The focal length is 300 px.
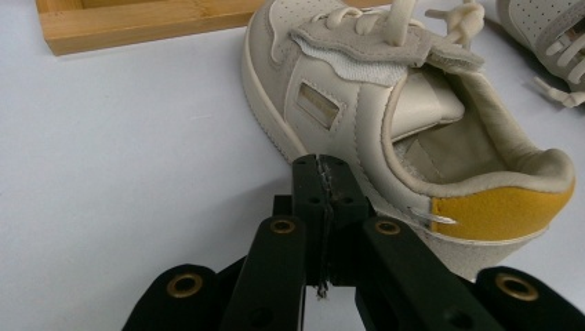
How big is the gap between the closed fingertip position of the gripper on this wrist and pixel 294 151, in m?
0.023

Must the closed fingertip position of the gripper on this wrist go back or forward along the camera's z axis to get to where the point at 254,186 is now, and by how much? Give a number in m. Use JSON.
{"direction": "forward", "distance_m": 0.023}

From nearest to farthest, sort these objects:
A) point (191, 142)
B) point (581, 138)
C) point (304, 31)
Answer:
point (304, 31) → point (191, 142) → point (581, 138)

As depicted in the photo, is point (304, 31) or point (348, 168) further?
point (304, 31)

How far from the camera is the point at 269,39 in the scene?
0.135m

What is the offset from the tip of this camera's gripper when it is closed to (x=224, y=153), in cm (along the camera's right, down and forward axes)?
(-4.2, -1.3, 2.8)

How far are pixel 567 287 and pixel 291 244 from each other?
0.516ft

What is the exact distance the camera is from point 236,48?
17.9 cm

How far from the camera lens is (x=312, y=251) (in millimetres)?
80

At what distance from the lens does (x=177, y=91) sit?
0.506 ft

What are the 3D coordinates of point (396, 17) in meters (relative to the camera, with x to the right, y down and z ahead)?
(0.033, -0.047, 0.095)

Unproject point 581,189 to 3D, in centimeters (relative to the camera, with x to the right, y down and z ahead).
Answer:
(17.2, 1.4, 17.7)

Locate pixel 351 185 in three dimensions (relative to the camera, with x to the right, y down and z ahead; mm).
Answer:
(16, 5, 83)

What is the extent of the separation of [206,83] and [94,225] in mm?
87

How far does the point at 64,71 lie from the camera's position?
0.482ft

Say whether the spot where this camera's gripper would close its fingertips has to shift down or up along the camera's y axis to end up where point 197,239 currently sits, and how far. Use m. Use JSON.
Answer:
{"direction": "down", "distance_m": 0.022}

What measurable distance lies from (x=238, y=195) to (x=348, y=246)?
0.067m

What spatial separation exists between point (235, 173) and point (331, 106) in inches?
2.23

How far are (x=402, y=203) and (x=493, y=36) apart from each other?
237 mm

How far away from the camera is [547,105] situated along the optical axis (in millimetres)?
213

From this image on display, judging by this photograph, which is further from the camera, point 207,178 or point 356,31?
point 207,178

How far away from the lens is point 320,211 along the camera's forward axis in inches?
3.01

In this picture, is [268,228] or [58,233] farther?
[58,233]

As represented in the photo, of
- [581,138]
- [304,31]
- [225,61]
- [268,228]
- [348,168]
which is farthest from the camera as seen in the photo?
[581,138]

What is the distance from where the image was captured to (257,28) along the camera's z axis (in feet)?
0.474

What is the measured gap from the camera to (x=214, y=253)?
0.118 metres

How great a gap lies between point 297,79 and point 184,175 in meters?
0.064
